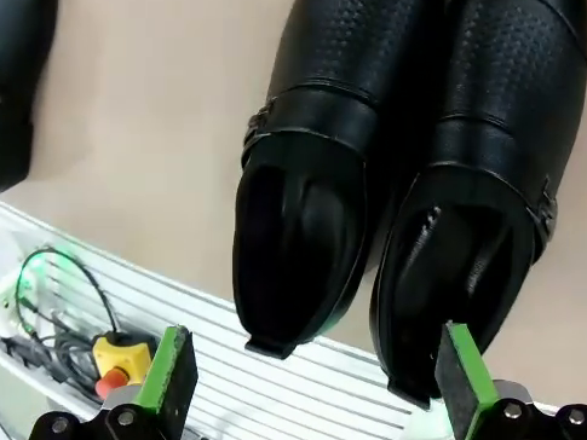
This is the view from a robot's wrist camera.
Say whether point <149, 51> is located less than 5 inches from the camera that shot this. No.
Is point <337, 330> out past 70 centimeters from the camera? No.
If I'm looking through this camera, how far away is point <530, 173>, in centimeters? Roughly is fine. Around 17 centimeters.
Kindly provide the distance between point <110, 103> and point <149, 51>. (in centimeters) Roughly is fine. Around 6 centimeters.
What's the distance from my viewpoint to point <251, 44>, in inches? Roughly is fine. Around 11 inches.
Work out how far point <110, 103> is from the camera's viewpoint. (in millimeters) Around 328 millimeters.
